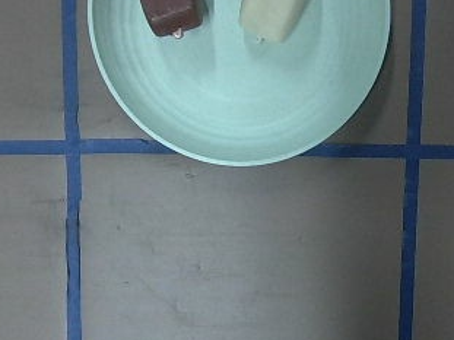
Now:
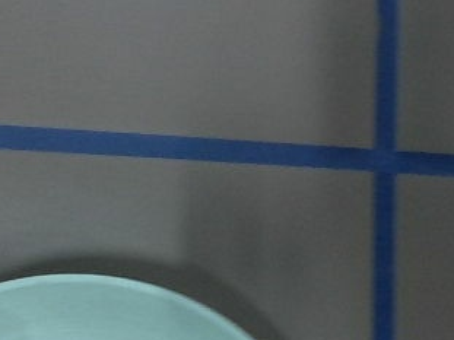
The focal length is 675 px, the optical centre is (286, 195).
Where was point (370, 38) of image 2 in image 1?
out of view
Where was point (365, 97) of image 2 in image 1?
out of view
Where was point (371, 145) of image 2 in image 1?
out of view
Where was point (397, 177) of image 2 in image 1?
out of view
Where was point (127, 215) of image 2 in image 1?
out of view
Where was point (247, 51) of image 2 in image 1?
out of view
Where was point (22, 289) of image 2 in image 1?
out of view
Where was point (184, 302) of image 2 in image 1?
out of view
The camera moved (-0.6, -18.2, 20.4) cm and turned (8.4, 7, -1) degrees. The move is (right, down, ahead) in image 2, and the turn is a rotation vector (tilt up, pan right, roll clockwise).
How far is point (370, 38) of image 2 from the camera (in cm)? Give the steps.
In image 1: out of view, so can't triangulate
Estimated depth ≈ 29.4 cm
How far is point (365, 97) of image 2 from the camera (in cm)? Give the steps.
In image 1: out of view, so can't triangulate
Estimated depth ≈ 29.3 cm
